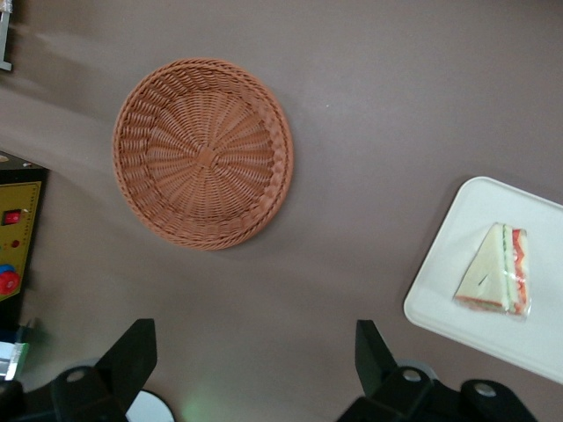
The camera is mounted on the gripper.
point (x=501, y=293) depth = 466 millimeters.
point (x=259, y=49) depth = 542 millimeters.
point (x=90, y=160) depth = 609 millimeters.
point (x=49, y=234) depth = 643 millimeters.
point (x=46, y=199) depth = 632 millimeters.
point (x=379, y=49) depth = 521 millimeters.
